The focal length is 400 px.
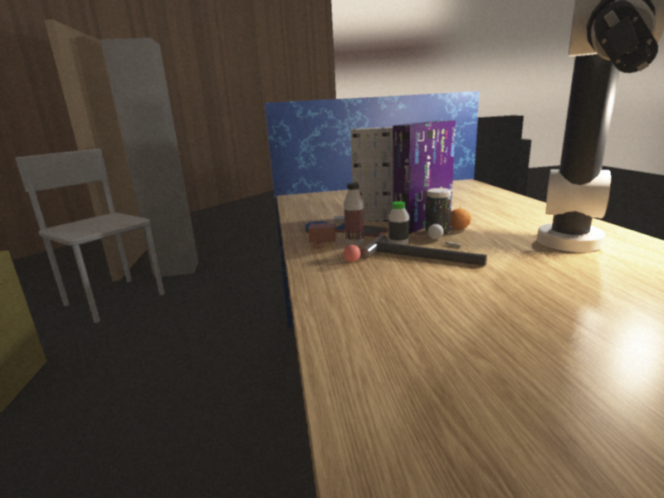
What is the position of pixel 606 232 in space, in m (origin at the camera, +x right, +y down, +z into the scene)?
(0.712, -0.042, 1.031)

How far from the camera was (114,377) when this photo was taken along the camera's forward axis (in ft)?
5.389

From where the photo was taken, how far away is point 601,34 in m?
0.522

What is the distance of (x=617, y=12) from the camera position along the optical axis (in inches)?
19.75

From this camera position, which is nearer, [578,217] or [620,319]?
[620,319]

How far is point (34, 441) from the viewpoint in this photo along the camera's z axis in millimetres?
1333

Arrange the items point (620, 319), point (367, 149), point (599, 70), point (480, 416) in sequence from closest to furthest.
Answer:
point (480, 416) → point (620, 319) → point (599, 70) → point (367, 149)

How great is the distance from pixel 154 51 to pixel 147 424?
6.549 ft

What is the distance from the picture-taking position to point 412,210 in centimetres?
109.9

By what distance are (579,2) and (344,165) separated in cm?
117.1

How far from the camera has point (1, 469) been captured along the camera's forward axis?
1231 mm

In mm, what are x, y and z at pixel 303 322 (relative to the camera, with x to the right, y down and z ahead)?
(-49, 126, 680)

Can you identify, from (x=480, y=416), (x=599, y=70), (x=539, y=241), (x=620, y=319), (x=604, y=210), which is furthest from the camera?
(x=539, y=241)

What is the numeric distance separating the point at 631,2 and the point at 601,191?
17.07 inches

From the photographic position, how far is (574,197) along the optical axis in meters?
0.888

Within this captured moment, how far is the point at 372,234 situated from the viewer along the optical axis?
3.625ft

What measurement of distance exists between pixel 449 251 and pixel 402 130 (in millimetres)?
355

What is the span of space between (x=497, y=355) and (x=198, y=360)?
1454mm

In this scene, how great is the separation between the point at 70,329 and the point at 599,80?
2.378 metres

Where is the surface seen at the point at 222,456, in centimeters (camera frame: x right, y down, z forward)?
(-34.0, 64.3, 122.9)

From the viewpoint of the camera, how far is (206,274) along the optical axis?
104.68 inches

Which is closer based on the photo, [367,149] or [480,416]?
[480,416]

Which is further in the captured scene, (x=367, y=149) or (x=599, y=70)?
(x=367, y=149)
